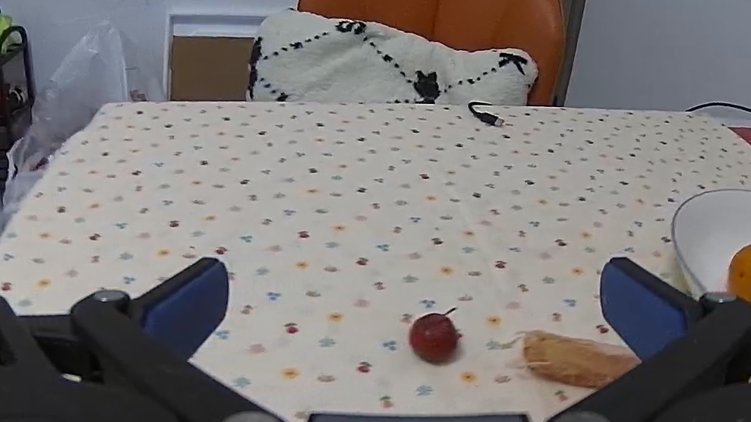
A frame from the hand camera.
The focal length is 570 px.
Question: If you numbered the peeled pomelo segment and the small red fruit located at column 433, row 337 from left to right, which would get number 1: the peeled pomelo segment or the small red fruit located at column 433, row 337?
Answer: The small red fruit

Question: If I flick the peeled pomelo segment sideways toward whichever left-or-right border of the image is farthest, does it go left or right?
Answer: Left

